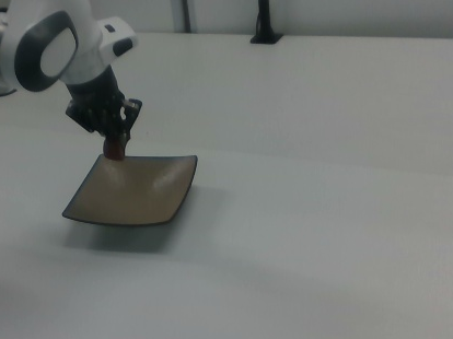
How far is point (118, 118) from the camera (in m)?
1.066
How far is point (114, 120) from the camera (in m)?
1.052
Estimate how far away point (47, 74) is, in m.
0.849
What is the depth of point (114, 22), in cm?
97.9
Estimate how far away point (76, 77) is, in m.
0.949
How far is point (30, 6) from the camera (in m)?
0.834
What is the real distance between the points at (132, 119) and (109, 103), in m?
0.045
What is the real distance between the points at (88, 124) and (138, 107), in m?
0.099
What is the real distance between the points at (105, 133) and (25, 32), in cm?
30.5
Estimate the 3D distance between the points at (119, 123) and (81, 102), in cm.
10.0
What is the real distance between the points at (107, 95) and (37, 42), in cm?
19.6
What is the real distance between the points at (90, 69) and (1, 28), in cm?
15.4
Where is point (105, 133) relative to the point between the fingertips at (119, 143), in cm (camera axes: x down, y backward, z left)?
-1.5, 2.7, 2.3
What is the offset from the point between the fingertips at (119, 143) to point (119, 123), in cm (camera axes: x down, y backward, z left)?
-3.2, 4.2, -0.1
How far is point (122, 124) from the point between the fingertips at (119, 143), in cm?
5.6
